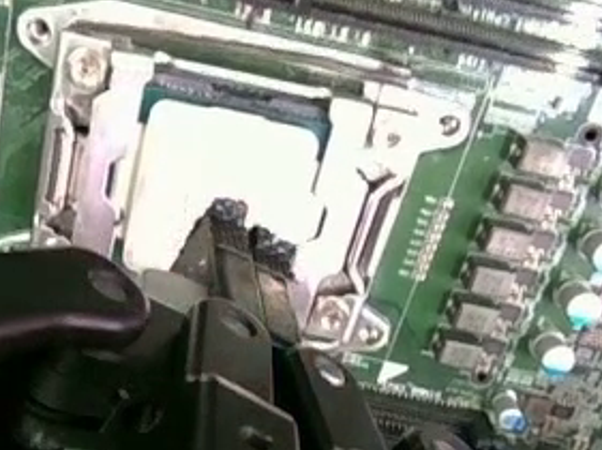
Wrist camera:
Question: Estimate the distance that separates pixel (393, 217) and pixel (440, 58). [centimetres]
Answer: 4 centimeters

Question: With pixel (58, 352) as zero, what's the depth of pixel (93, 88), in centimetres?
Answer: 9 centimeters

Question: From where this photo was taken, how far away is pixel (440, 58), in centimetres?
Answer: 20 centimeters

Question: Can you measure pixel (58, 352) to pixel (478, 228), in centimetres?
Answer: 13 centimeters

Question: Range to pixel (478, 228), in centimetres?
Answer: 21 centimeters

Question: the depth at pixel (260, 176), in centimetres?
Answer: 20 centimeters

Question: Kindly provide the distance between pixel (93, 88) and pixel (435, 82). [centimetres]
Answer: 8 centimeters

Question: i need the depth for pixel (435, 82)
[centimetres]
Answer: 20 centimeters

